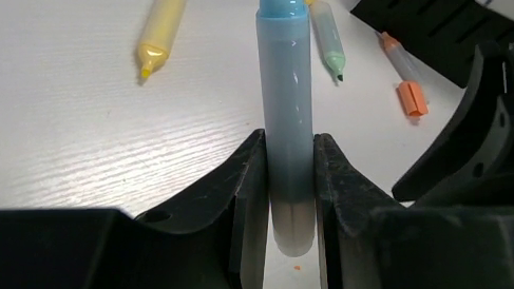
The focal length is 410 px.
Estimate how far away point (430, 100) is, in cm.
49.2
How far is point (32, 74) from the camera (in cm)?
26.4
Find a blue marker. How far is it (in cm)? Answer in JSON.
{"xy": [283, 33], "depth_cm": 10.5}
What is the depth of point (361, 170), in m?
0.37
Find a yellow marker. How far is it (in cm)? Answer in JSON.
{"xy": [156, 40], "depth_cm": 31.5}
